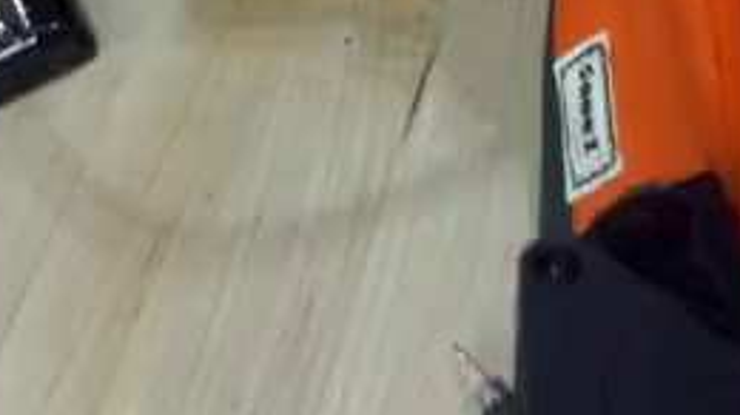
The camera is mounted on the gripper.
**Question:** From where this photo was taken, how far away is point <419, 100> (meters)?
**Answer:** It's roughly 0.301 m from the lens.

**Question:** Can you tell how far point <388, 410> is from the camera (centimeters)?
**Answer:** Maybe 26.6 cm.

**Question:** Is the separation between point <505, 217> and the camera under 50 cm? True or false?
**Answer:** true

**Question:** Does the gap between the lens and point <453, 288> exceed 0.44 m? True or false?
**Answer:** false

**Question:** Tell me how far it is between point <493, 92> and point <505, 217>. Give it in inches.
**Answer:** Around 1.6 in, point to point.

